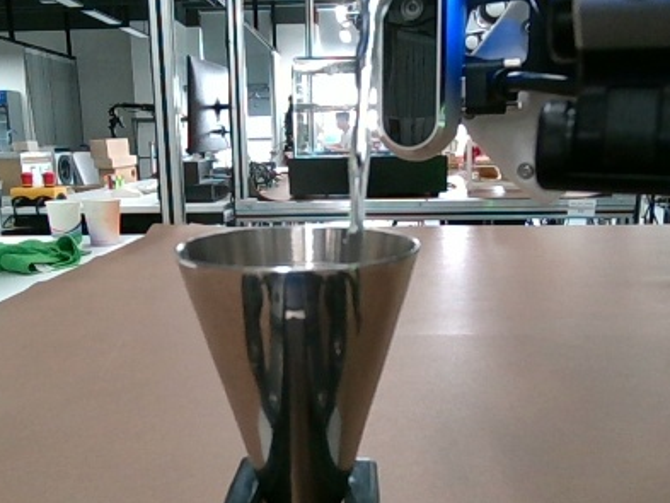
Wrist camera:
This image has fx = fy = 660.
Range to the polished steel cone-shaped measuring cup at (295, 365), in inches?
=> Around 4.6 in.
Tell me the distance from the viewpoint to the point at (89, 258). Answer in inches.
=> It's roughly 44.2 in from the lens.
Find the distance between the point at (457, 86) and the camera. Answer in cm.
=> Approximately 24.7 cm.
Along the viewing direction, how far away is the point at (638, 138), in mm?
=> The point at (638, 138) sits about 181 mm away.
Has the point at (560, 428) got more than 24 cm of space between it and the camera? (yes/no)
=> yes
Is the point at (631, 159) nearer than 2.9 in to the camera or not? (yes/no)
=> no
